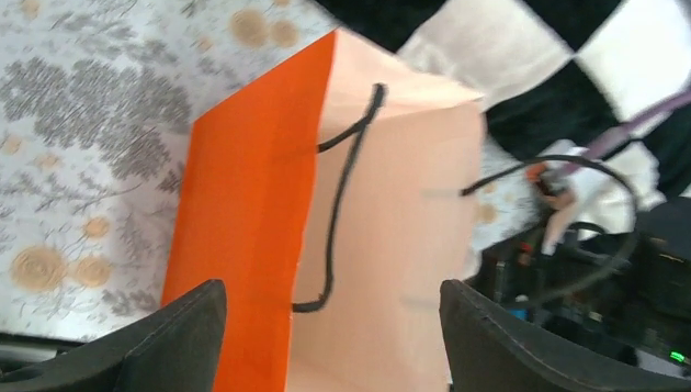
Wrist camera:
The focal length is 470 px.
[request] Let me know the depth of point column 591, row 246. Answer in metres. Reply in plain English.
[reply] Point column 591, row 246 sits about 0.383 m away.
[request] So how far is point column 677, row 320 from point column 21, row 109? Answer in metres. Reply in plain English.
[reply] 0.520 m or so.
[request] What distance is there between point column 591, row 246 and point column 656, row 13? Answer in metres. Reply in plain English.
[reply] 0.311 m
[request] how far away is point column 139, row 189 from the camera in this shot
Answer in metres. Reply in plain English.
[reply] 0.438 m.
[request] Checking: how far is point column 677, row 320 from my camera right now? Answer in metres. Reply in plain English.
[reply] The depth is 0.304 m.
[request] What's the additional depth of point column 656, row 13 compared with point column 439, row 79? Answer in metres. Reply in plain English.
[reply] by 0.237 m
